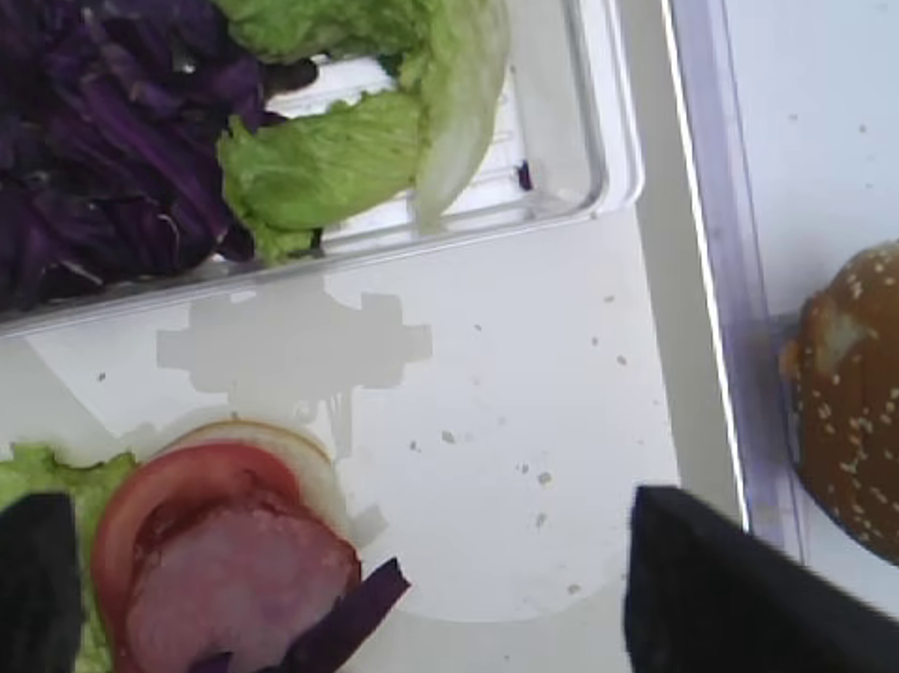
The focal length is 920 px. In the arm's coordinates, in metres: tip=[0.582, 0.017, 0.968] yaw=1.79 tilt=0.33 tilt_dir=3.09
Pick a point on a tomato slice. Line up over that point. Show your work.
Tomato slice: pixel (168, 500)
Spot straight below the gripper: (297, 400)
Gap right in the picture: about -0.037 m
Gap up in the picture: about -0.024 m
Picture right, in the arm's axes = (cos(yaw), sin(yaw)) = (cos(1.79), sin(1.79)) = (-0.217, 0.976)
Picture up, in the arm's axes = (-sin(yaw), cos(yaw)) = (-0.976, -0.217)
Move = gap right * picture right + gap up * picture up = -0.037 * (-0.217, 0.976) + (-0.024) * (-0.976, -0.217) = (0.031, -0.031) m
New position = tip + move = (0.582, 0.017) + (0.031, -0.031) = (0.613, -0.014) m
Distance to move = sqrt(0.031^2 + (-0.031)^2) = 0.044 m
Already lined up (within 0.02 m)? 0.044 >= 0.02, so no
